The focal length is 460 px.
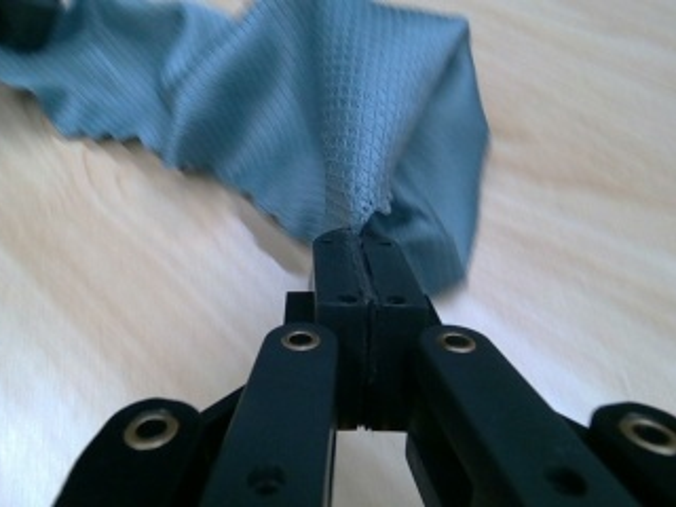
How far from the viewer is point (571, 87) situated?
0.699 ft

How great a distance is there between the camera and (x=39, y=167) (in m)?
0.17

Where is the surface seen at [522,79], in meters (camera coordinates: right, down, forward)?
(0.084, -0.080, 0.214)

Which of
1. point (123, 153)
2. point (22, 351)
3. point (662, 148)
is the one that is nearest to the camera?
point (22, 351)

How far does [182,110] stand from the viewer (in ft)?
0.51

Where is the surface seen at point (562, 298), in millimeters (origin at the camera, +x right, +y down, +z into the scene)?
(75, 15, 156)

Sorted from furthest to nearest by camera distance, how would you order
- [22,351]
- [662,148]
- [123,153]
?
[662,148], [123,153], [22,351]

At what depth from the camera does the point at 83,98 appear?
0.17 metres

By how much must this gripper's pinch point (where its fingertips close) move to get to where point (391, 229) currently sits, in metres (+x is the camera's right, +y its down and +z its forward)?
(0.011, -0.013, 0.005)

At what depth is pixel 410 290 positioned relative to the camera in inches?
3.10

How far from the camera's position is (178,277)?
149mm

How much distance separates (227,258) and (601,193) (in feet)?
0.47

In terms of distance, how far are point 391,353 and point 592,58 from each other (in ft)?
0.71

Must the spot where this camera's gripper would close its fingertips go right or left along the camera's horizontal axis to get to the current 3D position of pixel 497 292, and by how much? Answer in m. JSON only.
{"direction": "right", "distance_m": 0.050}

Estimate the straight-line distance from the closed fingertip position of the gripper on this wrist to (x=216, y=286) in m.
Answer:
0.06

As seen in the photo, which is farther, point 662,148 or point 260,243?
point 662,148

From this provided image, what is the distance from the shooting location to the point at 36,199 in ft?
0.53

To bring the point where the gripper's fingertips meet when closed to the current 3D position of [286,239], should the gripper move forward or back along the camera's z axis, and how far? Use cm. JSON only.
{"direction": "forward", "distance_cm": 4.7}

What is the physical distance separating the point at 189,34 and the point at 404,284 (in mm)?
149

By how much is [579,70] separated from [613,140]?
4.5 centimetres

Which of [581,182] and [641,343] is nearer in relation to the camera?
[641,343]

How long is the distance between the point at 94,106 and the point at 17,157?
0.04 meters

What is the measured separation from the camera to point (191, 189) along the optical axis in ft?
0.55

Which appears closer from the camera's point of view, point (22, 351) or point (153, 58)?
point (22, 351)

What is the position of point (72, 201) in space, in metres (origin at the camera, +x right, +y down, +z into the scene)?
(-0.096, -0.019, 0.161)

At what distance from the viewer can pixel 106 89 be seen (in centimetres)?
17.7

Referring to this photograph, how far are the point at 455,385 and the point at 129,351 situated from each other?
0.354 feet
